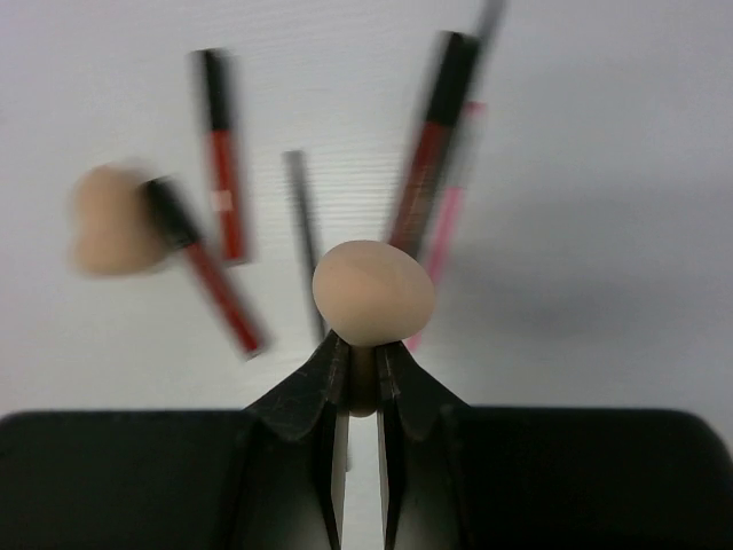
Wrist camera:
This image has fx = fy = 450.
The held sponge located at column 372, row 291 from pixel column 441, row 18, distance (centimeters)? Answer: 14.7
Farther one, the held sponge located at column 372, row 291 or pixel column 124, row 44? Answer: pixel column 124, row 44
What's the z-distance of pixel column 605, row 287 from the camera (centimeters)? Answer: 19.9
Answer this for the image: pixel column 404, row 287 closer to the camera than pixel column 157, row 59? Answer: yes
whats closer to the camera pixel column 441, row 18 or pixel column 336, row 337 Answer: pixel column 336, row 337
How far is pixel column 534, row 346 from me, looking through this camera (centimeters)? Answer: 20.8
